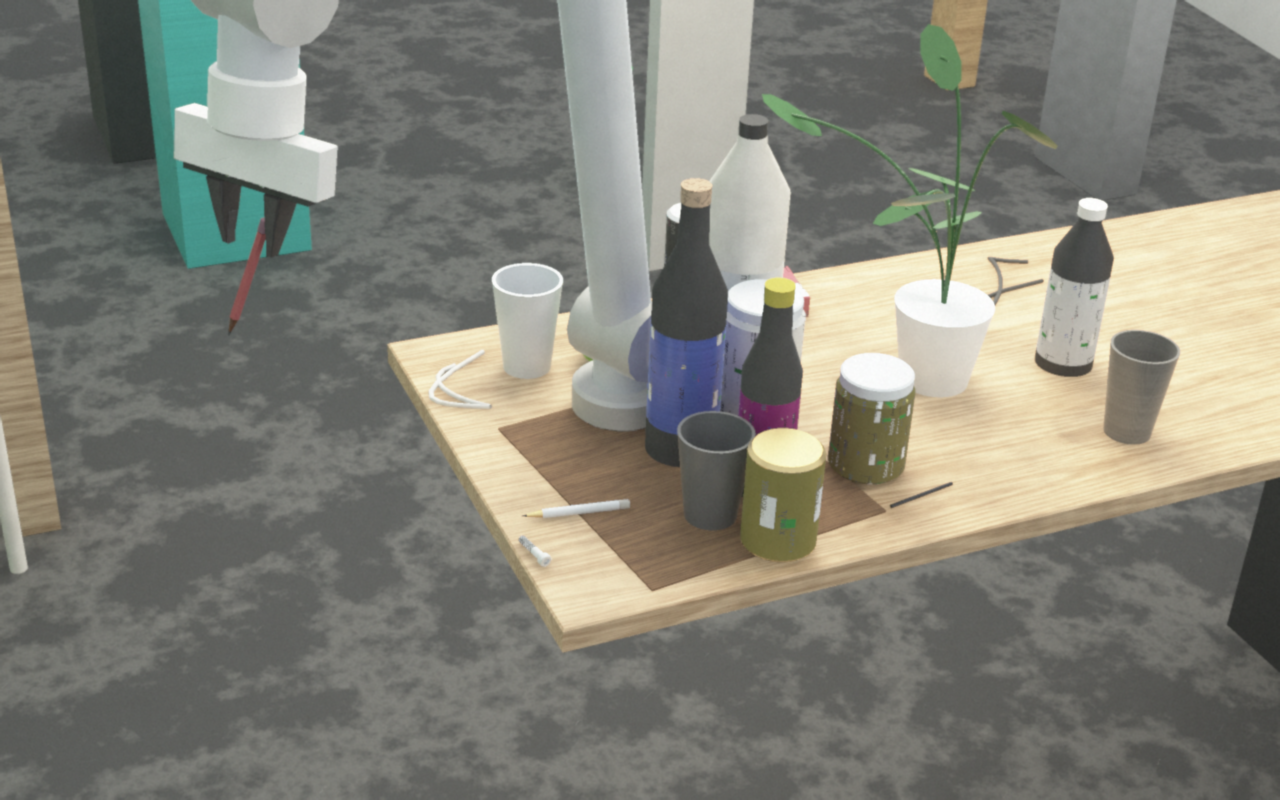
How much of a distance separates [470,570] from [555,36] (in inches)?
103.72

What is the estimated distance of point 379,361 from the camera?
3603mm

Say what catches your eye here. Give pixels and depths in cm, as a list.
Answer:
- pen (580, 509): 173.6 cm
- cup (1137, 383): 184.7 cm

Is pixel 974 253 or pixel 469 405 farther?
pixel 974 253

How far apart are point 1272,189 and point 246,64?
3.710 metres

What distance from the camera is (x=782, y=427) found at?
5.664ft

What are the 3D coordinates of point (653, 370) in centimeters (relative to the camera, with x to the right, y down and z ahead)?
(1.4, -3.0, 178.1)

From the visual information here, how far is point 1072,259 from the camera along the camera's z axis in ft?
6.376

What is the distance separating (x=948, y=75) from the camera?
71.17 inches

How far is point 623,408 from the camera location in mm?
1854

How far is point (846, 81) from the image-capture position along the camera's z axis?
5040 millimetres

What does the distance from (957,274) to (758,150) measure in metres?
0.503

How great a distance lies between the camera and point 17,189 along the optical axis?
4228 millimetres

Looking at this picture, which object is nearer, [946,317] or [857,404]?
[857,404]

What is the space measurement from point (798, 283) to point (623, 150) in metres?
0.481

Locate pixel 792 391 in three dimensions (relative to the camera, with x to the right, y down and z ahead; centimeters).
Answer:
(14.8, -0.8, 171.0)

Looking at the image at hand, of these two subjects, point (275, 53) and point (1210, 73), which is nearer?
point (275, 53)

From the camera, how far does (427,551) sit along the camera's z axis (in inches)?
120.42
